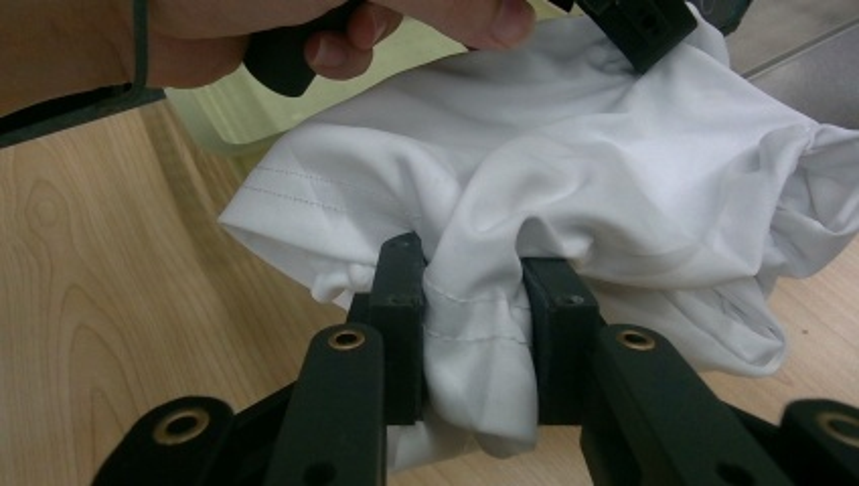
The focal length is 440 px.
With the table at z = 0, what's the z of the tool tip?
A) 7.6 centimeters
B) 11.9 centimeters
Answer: B)
